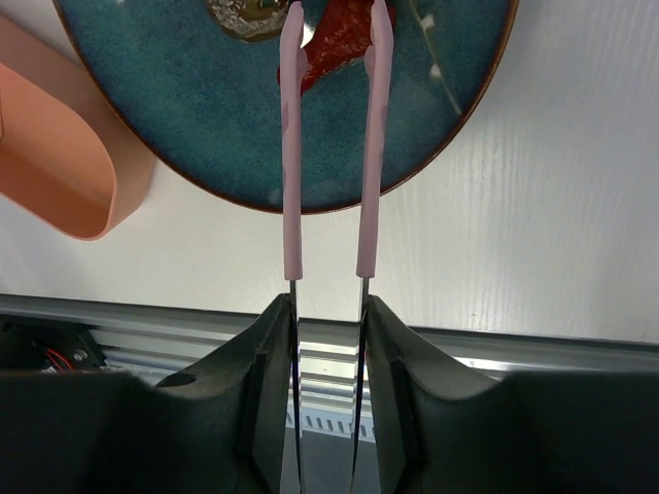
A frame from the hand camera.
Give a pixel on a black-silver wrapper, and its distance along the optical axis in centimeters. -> I can't spot any black-silver wrapper.
